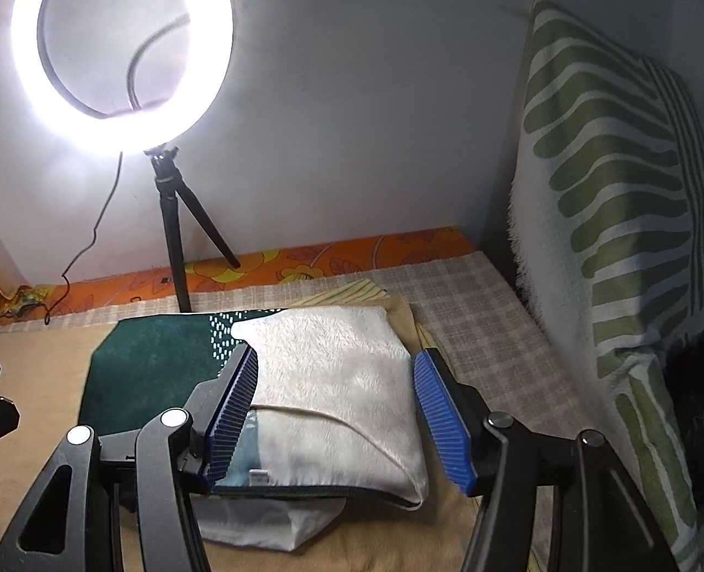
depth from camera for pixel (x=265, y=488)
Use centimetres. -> The depth is 20.8 cm.
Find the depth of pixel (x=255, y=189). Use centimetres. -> Pixel (x=255, y=189) sits about 40.7 cm away.
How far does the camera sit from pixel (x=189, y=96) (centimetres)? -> Its depth is about 23.2 cm.
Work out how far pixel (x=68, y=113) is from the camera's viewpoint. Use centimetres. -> I'd estimate 21.0 cm.
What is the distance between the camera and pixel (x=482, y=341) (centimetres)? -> Somewhere near 36.6 cm.
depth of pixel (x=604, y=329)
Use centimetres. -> I'd estimate 33.1 cm.
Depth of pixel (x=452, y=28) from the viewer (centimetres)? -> About 30.3 cm.
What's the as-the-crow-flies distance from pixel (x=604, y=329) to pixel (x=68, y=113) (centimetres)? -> I get 65.9 cm.
